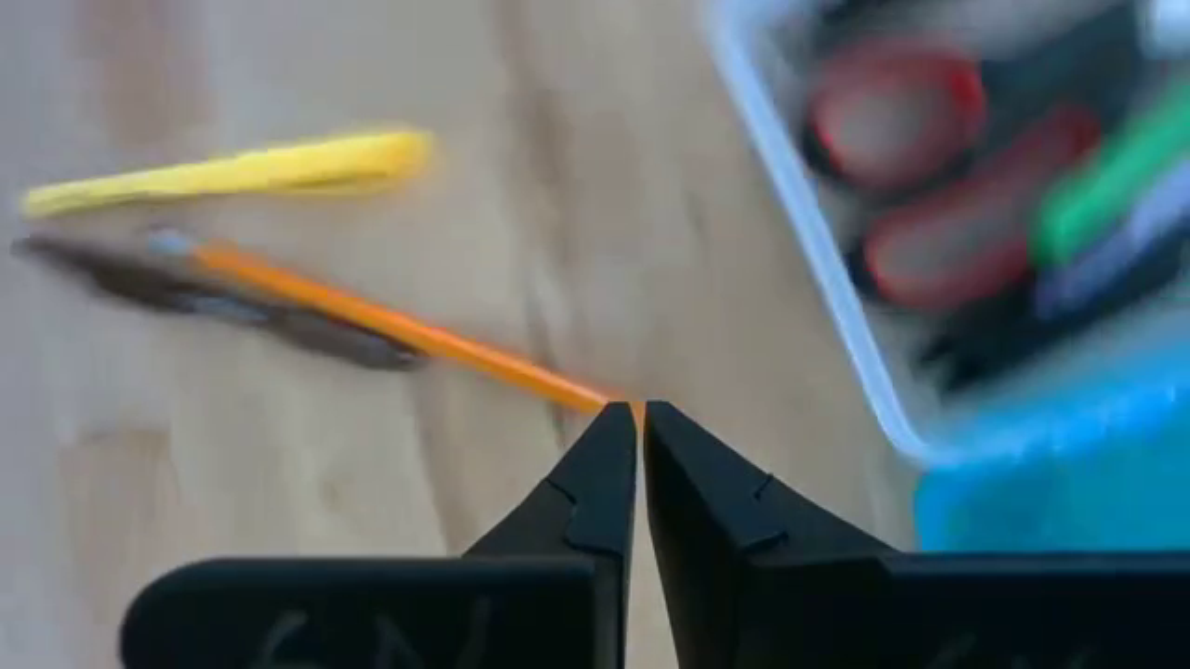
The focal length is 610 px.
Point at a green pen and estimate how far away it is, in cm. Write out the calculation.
Pixel: (1092, 196)
Edges: (1097, 156), (1134, 197)
Apparent size = √((1134 − 1097)² + (197 − 156)²) = 55 px
Actual size ≈ 1.3 cm
Distance from the camera = focal length × actual size ÷ apparent size = 610 × 1.3 ÷ 55 = 14.4 cm
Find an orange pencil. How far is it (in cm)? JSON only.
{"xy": [216, 257], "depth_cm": 19.1}
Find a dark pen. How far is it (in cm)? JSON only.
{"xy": [131, 279], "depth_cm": 19.6}
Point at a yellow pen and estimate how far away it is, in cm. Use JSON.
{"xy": [344, 164], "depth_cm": 17.8}
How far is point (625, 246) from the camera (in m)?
0.17
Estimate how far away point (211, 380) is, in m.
0.19
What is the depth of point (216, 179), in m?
0.19
